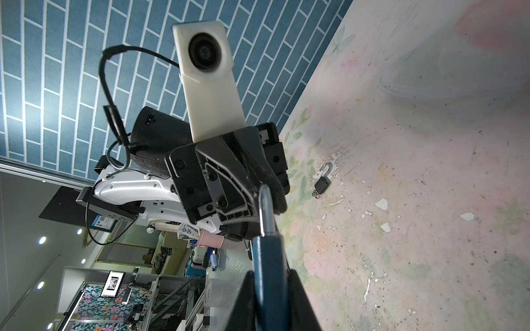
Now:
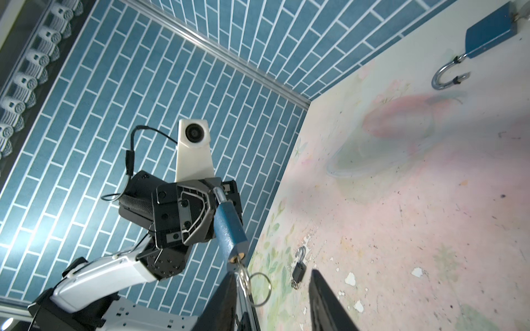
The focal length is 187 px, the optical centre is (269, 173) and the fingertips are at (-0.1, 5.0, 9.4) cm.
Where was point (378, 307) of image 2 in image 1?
[407, 233]
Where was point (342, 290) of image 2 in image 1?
[369, 211]
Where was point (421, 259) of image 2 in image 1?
[479, 206]
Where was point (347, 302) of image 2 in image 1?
[373, 221]
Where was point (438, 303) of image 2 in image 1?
[480, 246]
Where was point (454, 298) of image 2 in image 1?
[502, 247]
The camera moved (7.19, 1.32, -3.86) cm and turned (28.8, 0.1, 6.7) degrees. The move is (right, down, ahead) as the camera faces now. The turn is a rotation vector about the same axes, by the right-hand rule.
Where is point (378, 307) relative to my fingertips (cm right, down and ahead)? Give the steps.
In image 1: (407, 233)
Lens distortion: small
Without the rotation = (407, 233) rotated by (-28.8, -0.1, -6.7) degrees = (469, 343)
Shift in x = 469 - 378 = 91 px
Pixels from centre = 469 - 269 = 200 px
Depth = (focal length * move right - pixels from centre * move ahead) / shift = (187 * 7.19 - 200 * (-3.86)) / 91 = (1344.53 - (-772)) / 91 = 2116.53 / 91 = 23.3 cm
Right of the camera ≈ 13.6 cm
Down from the camera ≈ 15.7 cm
Offset = (right, down, depth) - fingertips = (13.6, 15.7, 23.3) - (-0.1, 5.0, 9.4) = (13.7, 10.7, 13.9) cm
Between the fingers? no
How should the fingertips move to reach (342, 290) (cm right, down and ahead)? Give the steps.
In image 1: (369, 211)
Lens distortion: small
Without the rotation = (369, 211) rotated by (-28.8, -0.1, -6.7) degrees = (406, 314)
Shift in x = 406 - 342 = 64 px
Pixels from centre = 406 - 269 = 137 px
Depth = (focal length * move right - pixels from centre * move ahead) / shift = (187 * 7.19 - 137 * (-3.86)) / 64 = (1344.53 - (-528.82)) / 64 = 1873.35 / 64 = 29.3 cm
Right of the camera ≈ 11.3 cm
Down from the camera ≈ 17.2 cm
Offset = (right, down, depth) - fingertips = (11.3, 17.2, 29.3) - (-0.1, 5.0, 9.4) = (11.4, 12.2, 19.9) cm
Between the fingers? no
